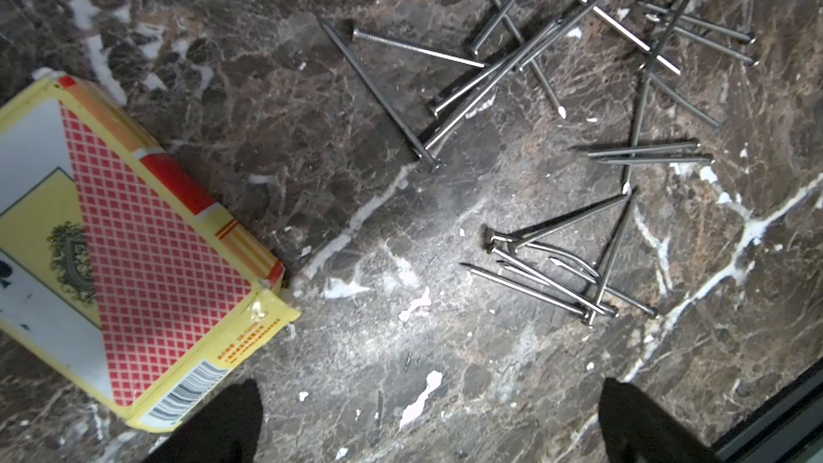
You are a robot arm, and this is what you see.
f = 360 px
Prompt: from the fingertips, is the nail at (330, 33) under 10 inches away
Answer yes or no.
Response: yes

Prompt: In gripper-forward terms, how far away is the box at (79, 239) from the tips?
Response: 1.5 inches from the fingertips.

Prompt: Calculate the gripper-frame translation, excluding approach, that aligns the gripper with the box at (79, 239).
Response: I'd say 4.5 inches to the left and 0.9 inches up.

